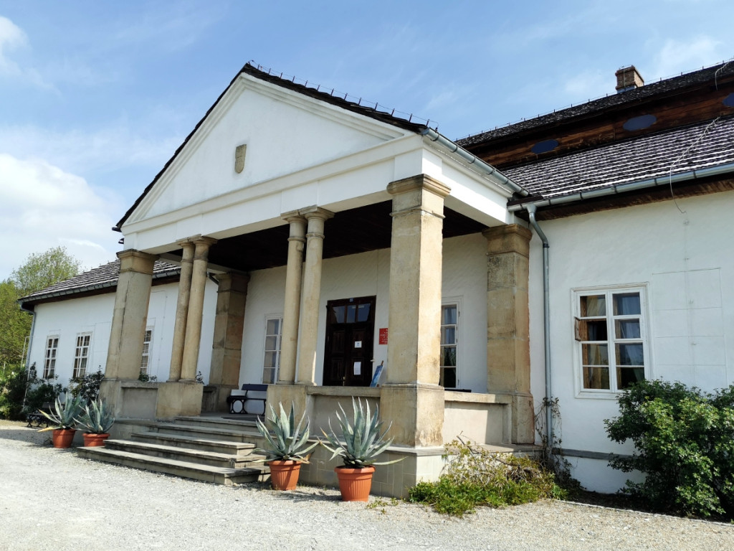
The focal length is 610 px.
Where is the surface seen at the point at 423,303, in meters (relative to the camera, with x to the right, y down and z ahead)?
(0.73, 0.36, 7.95)

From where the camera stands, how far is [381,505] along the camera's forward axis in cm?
692

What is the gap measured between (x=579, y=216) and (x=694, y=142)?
2.26 metres

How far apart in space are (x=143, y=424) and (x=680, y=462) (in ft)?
28.6

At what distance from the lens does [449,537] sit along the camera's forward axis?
570 centimetres

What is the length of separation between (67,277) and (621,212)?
135 feet

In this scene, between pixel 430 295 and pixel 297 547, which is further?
pixel 430 295

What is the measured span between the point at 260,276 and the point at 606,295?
329 inches

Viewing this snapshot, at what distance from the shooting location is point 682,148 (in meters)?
9.81

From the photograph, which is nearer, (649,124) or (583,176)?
(583,176)

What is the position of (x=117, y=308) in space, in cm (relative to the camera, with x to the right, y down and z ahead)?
(-529, 69, 1290)

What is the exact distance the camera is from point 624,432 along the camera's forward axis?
313 inches

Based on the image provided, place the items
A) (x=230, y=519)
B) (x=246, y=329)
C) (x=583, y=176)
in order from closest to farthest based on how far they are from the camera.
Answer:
(x=230, y=519) < (x=583, y=176) < (x=246, y=329)

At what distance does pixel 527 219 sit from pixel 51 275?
40.7 metres

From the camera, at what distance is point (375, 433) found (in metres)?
7.41

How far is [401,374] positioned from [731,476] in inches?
157

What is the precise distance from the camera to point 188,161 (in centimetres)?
1250

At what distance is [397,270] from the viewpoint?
824 centimetres

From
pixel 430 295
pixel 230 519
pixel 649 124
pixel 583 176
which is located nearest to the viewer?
pixel 230 519

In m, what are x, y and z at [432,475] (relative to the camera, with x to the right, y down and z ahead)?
(0.81, 2.45, 7.49)

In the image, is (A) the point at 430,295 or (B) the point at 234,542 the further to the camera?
(A) the point at 430,295

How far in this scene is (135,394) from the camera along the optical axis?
1196 centimetres

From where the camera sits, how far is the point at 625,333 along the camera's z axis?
916 centimetres
